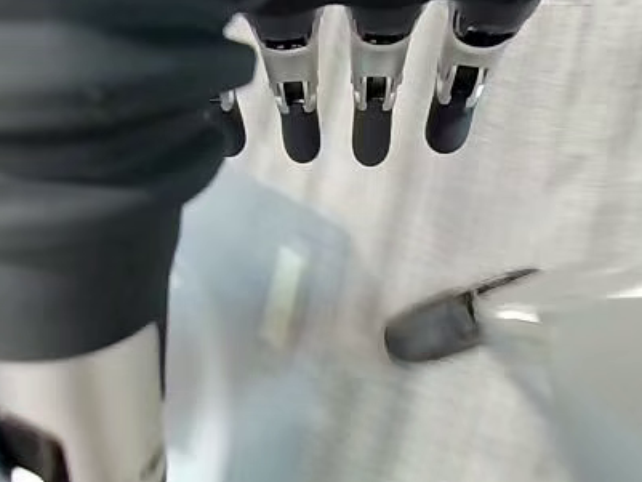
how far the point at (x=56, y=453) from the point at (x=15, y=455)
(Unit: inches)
0.3 in
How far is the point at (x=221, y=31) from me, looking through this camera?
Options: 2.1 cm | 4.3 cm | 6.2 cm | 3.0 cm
6.2 cm
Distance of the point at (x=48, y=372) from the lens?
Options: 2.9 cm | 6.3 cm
6.3 cm
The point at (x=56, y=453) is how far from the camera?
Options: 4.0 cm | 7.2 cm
7.2 cm
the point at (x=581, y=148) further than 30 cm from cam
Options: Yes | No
Yes
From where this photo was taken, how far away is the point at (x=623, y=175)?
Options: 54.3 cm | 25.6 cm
54.3 cm
